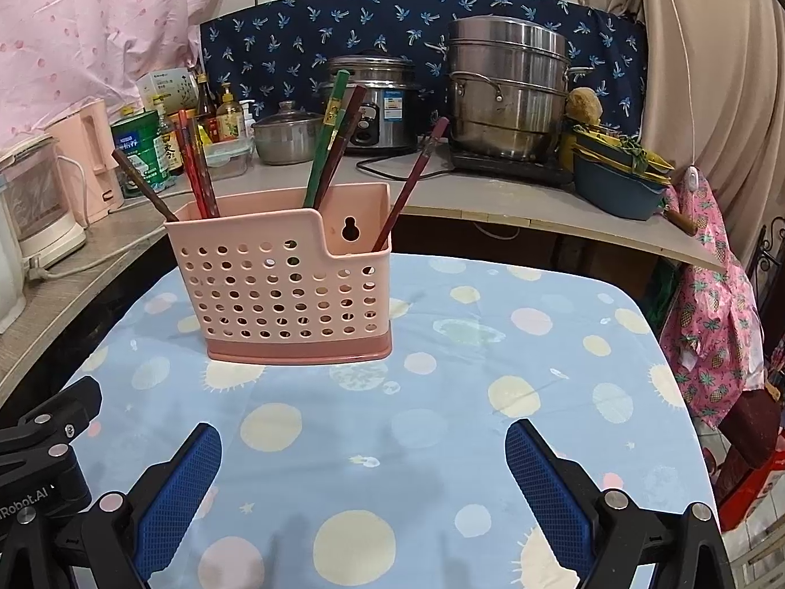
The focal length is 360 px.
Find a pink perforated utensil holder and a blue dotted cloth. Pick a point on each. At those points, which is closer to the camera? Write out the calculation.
Pink perforated utensil holder: at (287, 283), depth ≈ 27.6 cm
Blue dotted cloth: at (363, 541), depth ≈ 19.9 cm
Compare the depths: 19.9 < 27.6
Closer to the camera: blue dotted cloth
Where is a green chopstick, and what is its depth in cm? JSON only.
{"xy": [334, 103], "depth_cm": 19.3}
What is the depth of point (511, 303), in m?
0.386
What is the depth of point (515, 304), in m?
0.385
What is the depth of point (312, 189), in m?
0.279
